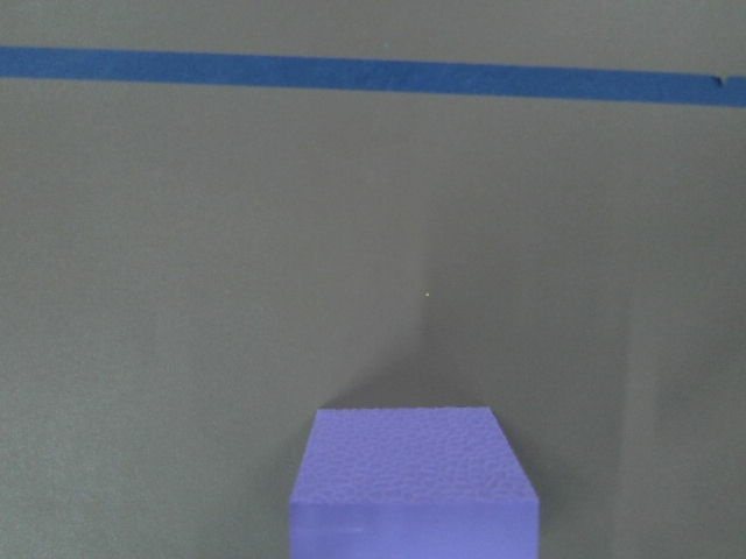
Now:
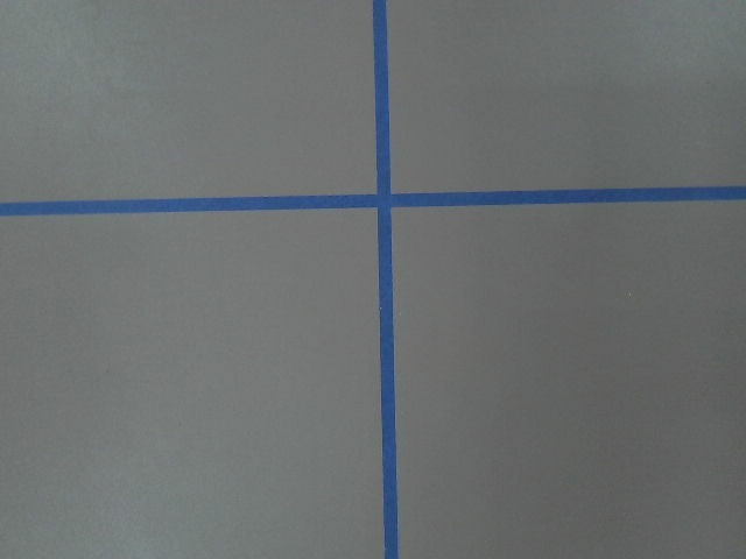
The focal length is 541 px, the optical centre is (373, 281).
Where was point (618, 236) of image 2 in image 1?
[411, 169]
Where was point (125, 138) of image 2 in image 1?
out of view
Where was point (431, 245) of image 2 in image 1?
[16, 164]
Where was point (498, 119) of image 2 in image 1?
out of view
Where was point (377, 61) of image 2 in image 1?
out of view
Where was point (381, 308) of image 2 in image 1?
out of view
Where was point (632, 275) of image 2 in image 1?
[434, 253]
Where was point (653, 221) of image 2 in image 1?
[489, 141]
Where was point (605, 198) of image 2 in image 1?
[390, 82]
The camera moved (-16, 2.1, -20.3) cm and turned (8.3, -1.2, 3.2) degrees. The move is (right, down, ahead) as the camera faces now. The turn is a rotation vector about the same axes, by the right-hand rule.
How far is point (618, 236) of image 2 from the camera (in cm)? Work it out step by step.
Same point in image 1: (411, 169)
Lens distortion: small
Without the rotation = (411, 169) rotated by (-8.3, 1.2, -3.2) degrees = (418, 247)
Shift in x = 418 − 618 = -200 px
Pixels from centre = 418 − 373 = 45 px
Depth = (focal length × move right − pixels from centre × move ahead) / shift = (541 × (-16) − 45 × (-20.3)) / (-200) = (-8656 − (-913.5)) / (-200) = -7742.5 / (-200) = 38.7 cm
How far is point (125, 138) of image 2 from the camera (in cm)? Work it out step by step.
Same point in image 1: out of view, so can't triangulate
Estimated depth ≈ 39.8 cm
